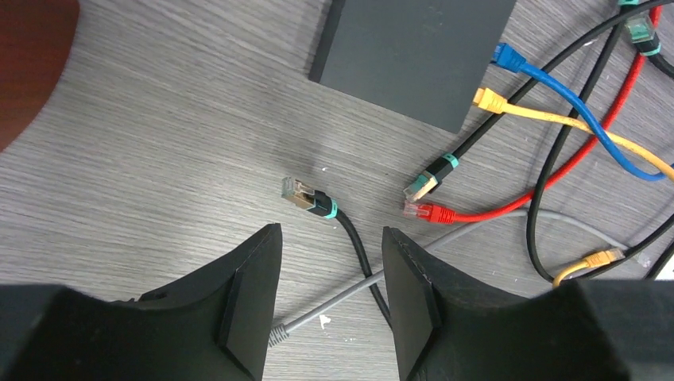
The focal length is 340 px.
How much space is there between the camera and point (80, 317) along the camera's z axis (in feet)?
0.122

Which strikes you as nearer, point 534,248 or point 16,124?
point 16,124

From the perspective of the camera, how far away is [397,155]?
241 mm

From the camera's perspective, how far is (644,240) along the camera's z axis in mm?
368

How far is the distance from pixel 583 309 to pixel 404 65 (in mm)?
178

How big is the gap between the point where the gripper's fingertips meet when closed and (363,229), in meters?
0.108

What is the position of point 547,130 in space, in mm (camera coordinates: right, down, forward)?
(172, -50, 278)

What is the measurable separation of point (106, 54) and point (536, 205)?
1.043ft

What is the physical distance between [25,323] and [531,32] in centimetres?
29.3

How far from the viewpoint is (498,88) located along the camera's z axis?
0.248 metres

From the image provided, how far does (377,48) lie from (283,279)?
0.166 metres

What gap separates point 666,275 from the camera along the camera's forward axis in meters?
0.427

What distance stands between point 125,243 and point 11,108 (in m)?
0.089

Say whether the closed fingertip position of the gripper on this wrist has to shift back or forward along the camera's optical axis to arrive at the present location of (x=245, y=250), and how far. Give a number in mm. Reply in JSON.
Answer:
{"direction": "back", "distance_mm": 38}

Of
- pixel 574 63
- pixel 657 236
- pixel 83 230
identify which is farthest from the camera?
pixel 657 236

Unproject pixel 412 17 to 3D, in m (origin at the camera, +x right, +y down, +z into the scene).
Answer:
(0.040, -0.093, 0.183)

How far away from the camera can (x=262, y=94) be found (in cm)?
19.7

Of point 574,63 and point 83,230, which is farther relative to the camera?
point 574,63

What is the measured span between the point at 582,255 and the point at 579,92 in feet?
0.589

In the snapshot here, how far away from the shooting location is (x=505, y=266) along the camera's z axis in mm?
324

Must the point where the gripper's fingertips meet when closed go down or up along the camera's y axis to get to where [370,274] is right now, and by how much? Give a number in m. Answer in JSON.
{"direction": "down", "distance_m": 0.046}

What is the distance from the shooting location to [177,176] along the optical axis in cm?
19.9

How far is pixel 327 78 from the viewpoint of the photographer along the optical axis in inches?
7.09

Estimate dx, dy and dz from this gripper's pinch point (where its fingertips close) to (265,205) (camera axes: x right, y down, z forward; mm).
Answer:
(-43, -9, 74)

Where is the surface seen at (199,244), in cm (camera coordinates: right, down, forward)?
(-8.7, 3.4, 21.8)

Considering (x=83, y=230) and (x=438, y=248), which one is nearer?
(x=83, y=230)

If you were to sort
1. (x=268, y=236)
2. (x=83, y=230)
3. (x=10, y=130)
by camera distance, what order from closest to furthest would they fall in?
(x=268, y=236), (x=10, y=130), (x=83, y=230)
